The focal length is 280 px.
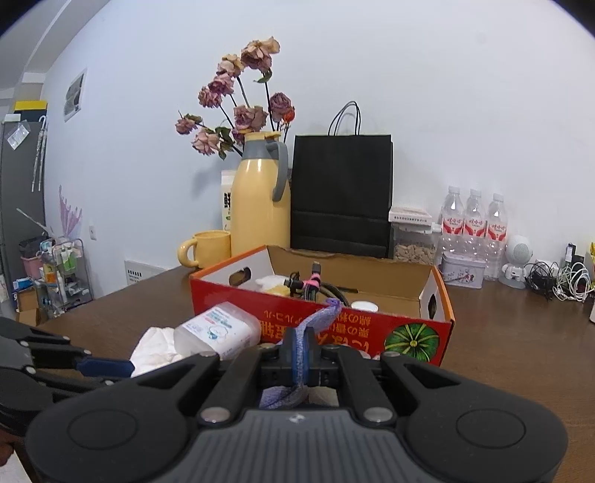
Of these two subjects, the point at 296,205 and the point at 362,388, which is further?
the point at 296,205

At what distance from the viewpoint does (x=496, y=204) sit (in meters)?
0.559

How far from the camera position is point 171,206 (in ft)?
3.310

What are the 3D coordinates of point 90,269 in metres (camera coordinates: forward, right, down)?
(1.446, -1.369, 0.010)

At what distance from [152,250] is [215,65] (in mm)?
823

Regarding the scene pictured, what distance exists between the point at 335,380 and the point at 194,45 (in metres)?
1.236

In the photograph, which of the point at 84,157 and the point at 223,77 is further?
the point at 84,157

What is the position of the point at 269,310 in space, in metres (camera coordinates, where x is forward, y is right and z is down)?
(0.314, -0.033, 0.048)

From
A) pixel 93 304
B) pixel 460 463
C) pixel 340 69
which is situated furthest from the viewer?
pixel 340 69

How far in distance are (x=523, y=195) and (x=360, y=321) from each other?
65.0cm

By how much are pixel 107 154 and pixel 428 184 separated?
58.36 inches

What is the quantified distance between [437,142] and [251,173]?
486 mm

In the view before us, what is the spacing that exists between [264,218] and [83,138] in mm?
1608

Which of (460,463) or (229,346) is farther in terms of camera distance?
(229,346)

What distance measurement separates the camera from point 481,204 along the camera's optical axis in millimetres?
591

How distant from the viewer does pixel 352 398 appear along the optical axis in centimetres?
6.4

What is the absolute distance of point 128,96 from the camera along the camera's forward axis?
976 millimetres

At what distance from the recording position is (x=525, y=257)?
52.1cm

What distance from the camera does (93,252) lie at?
137.5 cm

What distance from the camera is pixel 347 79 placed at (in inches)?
25.36

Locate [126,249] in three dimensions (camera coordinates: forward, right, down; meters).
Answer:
(1.207, -0.870, -0.094)

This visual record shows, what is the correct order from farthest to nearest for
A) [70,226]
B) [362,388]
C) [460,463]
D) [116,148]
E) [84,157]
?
[70,226], [84,157], [116,148], [362,388], [460,463]

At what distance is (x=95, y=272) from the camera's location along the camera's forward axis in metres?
1.416
